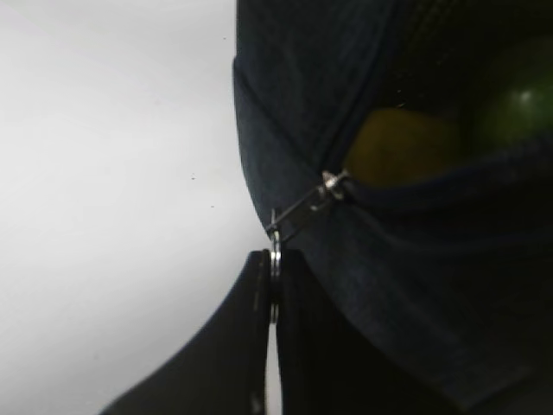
[request] Say which is more distant from the camera: the spot at <181, 80> or the spot at <117, 179>.
[reply] The spot at <181, 80>
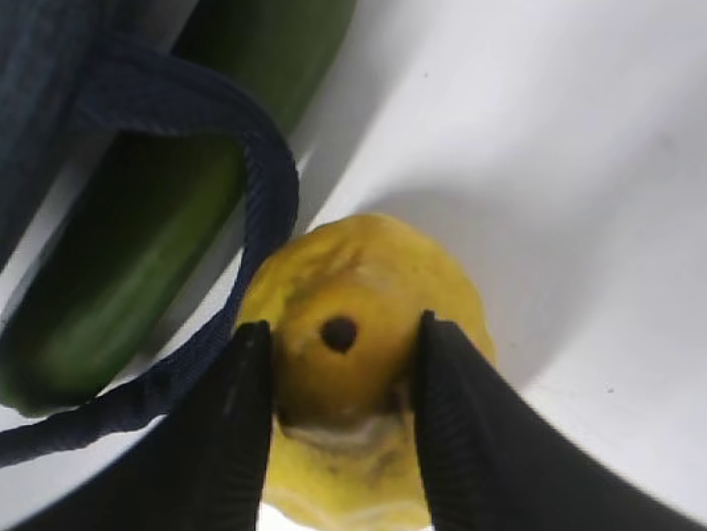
[request] Say which is more distant from the camera: the spot at <334, 0> or the pear at <363, 375>.
[reply] The spot at <334, 0>
